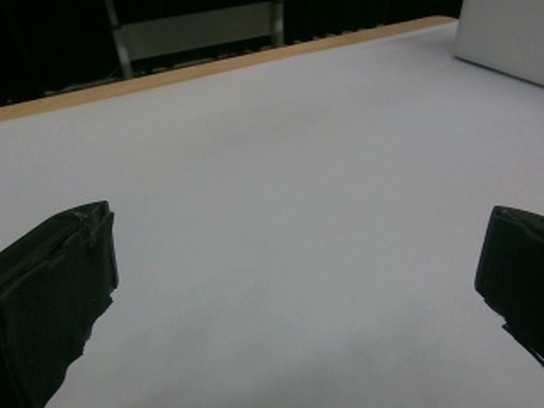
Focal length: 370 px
<question>How much distance separates the camera from the point at (310, 293)? Roughly is fine.</question>
<answer>~8 in</answer>
<question>From the camera's viewpoint, is the point at (128, 36) closer in than the point at (53, 158)? Yes or no?</question>
<answer>no</answer>
<question>Which one's nearer, the point at (158, 77) or the point at (471, 388)?</question>
<answer>the point at (471, 388)</answer>
<question>How far off is the point at (534, 320) from whoever took this picture? Roughly is fine.</question>
<answer>~3 in</answer>
<question>What is the depth value of the point at (351, 371)? Roughly is fine.</question>
<answer>~6 in</answer>
<question>How far is the point at (310, 293) from the point at (53, 158)? Roughly is fine.</question>
<answer>~9 in</answer>
